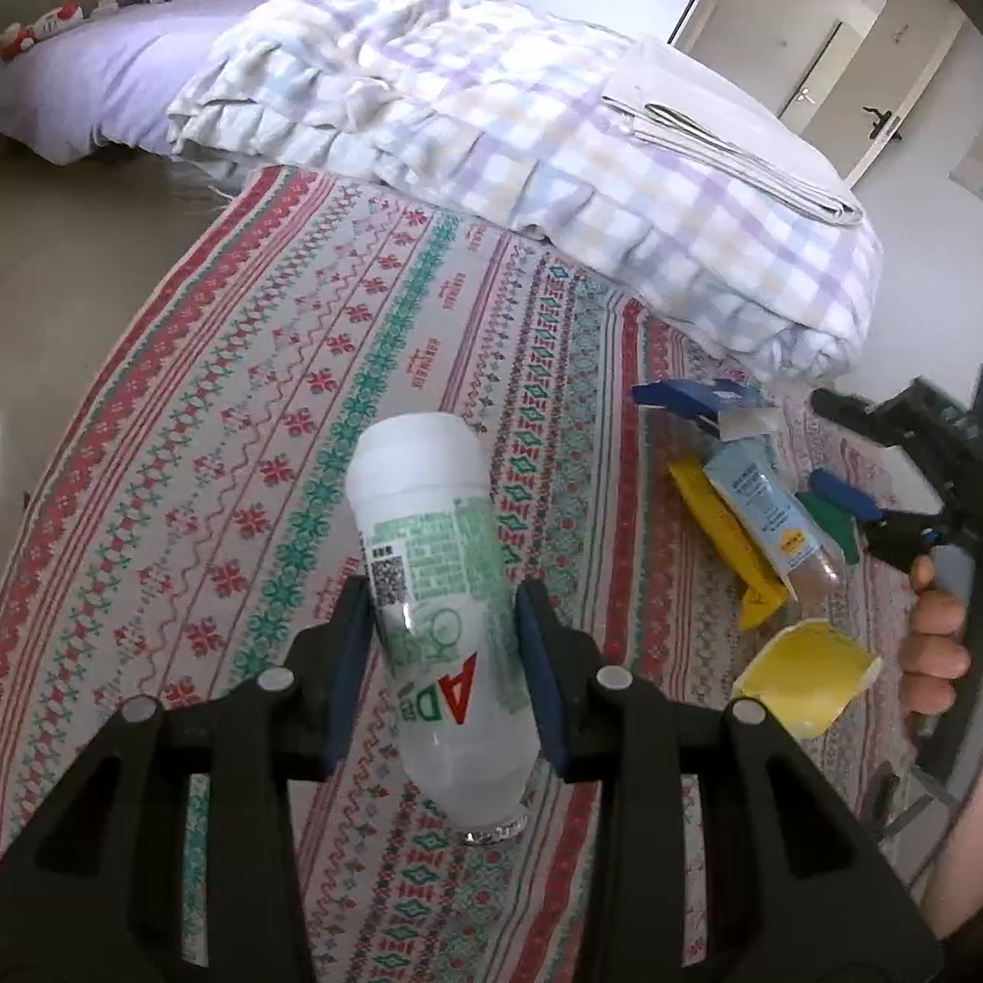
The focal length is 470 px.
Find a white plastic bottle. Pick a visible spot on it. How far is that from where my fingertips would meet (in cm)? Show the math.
Where the fingertips would meet: at (442, 597), depth ≈ 13.1 cm
White plastic bottle: at (444, 606), depth ≈ 10.1 cm
Forward = object depth - fingertip depth = 10.1 - 13.1 = -3.0 cm
Right of the fingertips ≈ 0.1 cm
Down from the fingertips ≈ -0.6 cm
Distance = √(forward² + right² + down²) = √((-3.0)² + 0.1² + (-0.6)²) = 3.1 cm
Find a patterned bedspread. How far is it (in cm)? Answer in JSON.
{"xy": [281, 423], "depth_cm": 21.8}
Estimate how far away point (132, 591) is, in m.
0.163
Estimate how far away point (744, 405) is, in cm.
23.2
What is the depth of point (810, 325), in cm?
24.3
